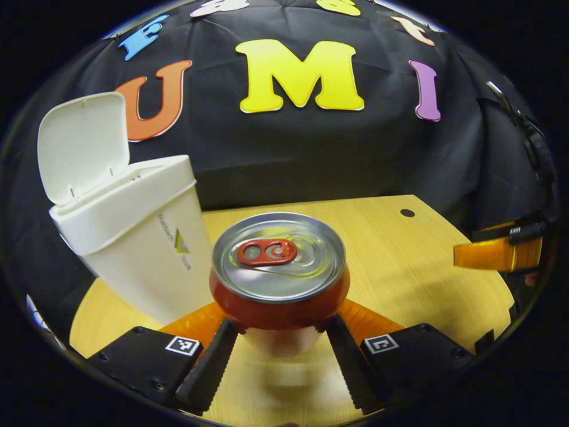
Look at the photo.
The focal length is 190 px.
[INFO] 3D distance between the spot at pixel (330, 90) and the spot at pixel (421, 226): 51.8 centimetres
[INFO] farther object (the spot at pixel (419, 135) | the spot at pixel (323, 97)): the spot at pixel (419, 135)
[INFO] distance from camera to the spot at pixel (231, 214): 61.3 centimetres
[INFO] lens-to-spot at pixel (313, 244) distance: 8.9 centimetres
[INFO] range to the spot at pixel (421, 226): 47.0 centimetres
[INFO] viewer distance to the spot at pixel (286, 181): 56.8 centimetres
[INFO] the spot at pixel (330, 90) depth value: 40.1 centimetres
